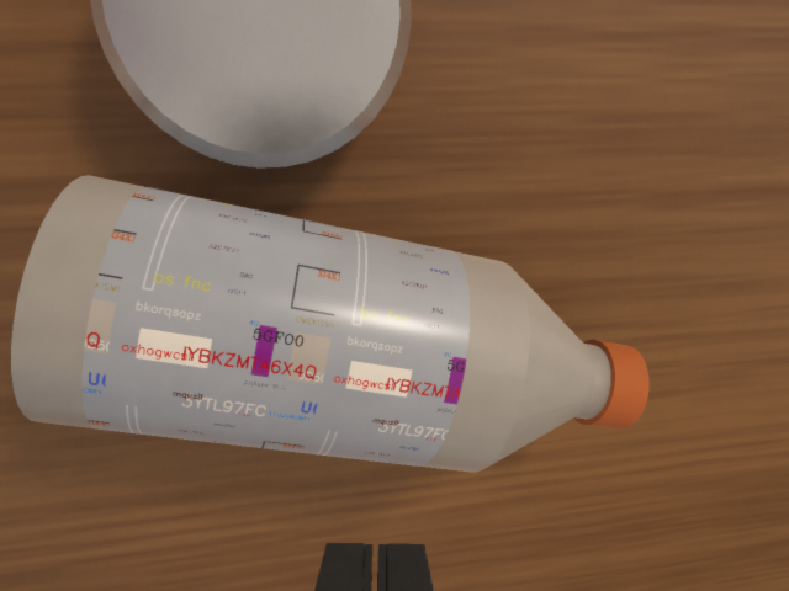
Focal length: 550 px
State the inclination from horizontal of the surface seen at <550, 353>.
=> 43°
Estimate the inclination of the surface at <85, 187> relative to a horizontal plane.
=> 74°
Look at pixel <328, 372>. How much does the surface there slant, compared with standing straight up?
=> 86°
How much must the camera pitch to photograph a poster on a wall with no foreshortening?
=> 72°
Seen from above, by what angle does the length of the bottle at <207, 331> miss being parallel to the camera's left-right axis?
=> 13°
